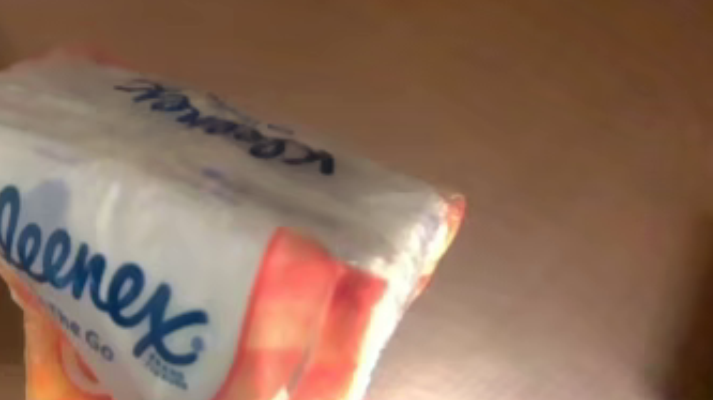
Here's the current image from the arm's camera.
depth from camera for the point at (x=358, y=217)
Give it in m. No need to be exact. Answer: About 0.07 metres
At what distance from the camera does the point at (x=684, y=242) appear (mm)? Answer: About 199 millimetres
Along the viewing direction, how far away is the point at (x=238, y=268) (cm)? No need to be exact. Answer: About 6 centimetres
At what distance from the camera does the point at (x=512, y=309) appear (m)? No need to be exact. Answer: About 0.18 metres
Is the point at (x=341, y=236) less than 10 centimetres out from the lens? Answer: Yes
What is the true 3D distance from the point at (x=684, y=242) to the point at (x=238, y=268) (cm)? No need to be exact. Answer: About 17 centimetres
